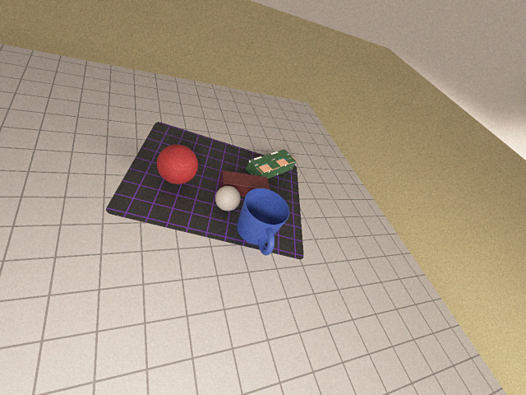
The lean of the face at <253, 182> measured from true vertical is 90°.
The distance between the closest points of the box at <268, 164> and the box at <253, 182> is 1.0 centimeters.
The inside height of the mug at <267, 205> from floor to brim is 5.5 centimeters.
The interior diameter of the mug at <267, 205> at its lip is 7.3 centimeters.
